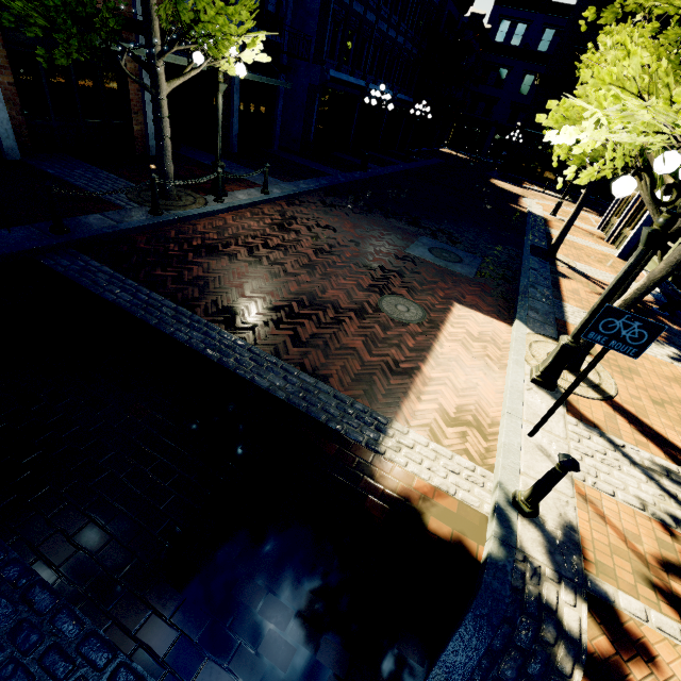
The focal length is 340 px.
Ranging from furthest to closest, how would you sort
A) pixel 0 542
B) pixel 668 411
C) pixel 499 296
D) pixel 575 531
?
1. pixel 499 296
2. pixel 668 411
3. pixel 575 531
4. pixel 0 542

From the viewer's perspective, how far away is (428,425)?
4.58m

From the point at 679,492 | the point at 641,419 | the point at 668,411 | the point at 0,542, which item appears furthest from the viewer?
the point at 668,411

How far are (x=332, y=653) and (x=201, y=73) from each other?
16069 millimetres

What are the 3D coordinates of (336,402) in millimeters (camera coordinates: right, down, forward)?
(-49, 826, 4516)

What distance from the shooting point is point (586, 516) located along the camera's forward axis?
384 cm

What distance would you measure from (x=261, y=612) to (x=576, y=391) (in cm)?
570

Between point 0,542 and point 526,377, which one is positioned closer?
point 0,542

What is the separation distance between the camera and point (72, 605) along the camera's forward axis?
7.90 ft

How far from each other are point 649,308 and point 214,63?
13436mm

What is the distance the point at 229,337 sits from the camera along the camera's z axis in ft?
16.6

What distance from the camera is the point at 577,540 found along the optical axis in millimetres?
3551

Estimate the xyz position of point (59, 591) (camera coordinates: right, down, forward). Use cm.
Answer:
(-203, 181, 245)

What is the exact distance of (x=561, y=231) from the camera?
11.9 meters

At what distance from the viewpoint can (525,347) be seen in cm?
656

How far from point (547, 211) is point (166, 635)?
25392mm

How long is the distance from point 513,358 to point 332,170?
43.9ft

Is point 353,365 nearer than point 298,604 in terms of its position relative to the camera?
No

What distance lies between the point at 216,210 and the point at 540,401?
8374 millimetres

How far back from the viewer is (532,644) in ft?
8.97

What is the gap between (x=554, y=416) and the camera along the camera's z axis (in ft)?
16.7

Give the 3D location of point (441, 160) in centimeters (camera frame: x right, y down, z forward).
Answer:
(911, -1634, 3084)

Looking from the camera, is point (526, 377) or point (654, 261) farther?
point (654, 261)
